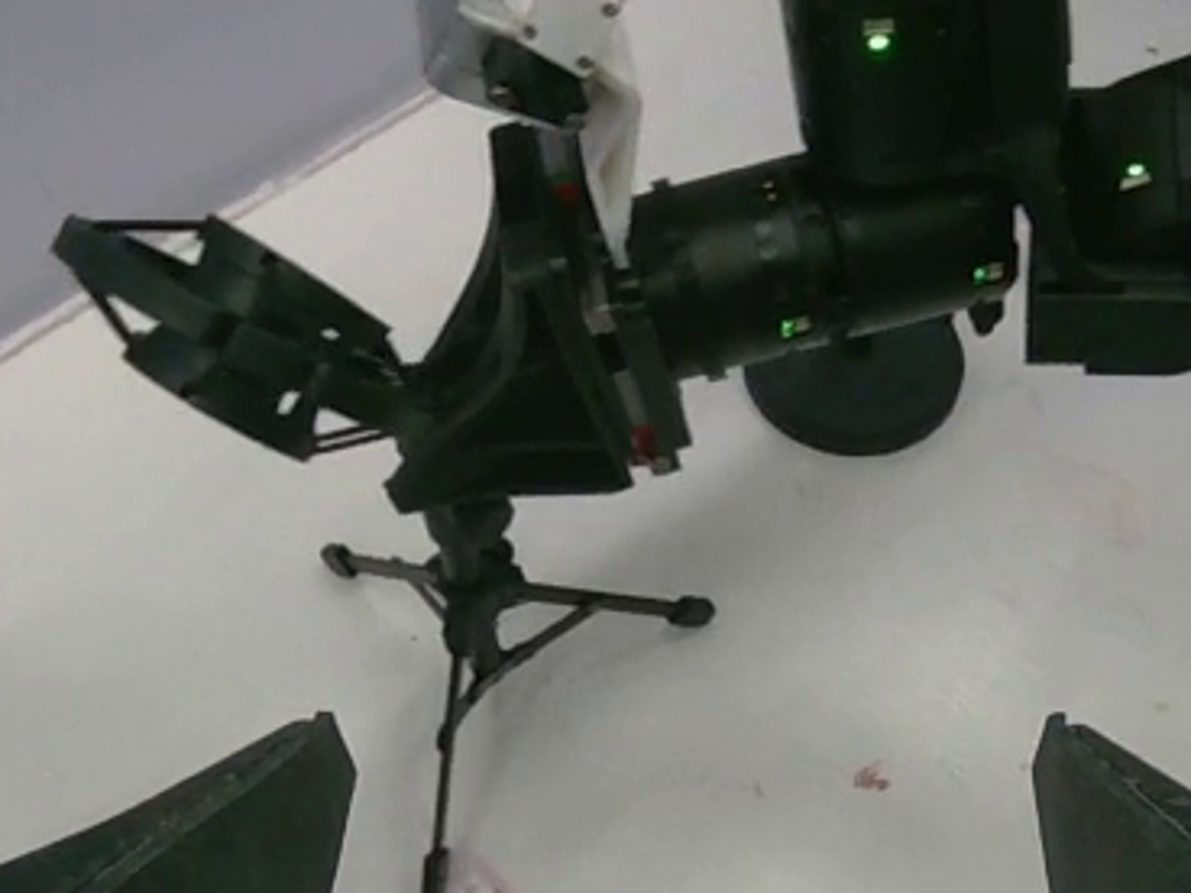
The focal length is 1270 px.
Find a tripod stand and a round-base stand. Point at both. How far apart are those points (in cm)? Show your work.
Tripod stand: pixel (470, 580), depth ≈ 48.5 cm
Round-base stand: pixel (868, 396), depth ≈ 64.4 cm
Gap across the image ≈ 19.3 cm
Depth gap = 64.4 - 48.5 = 15.9 cm
Distance = √(gap across the image² + depth gap²) = √(19.3² + 15.9²) = 25.0 cm
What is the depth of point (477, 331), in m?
0.387
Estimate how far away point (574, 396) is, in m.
0.381
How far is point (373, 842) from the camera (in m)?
0.535
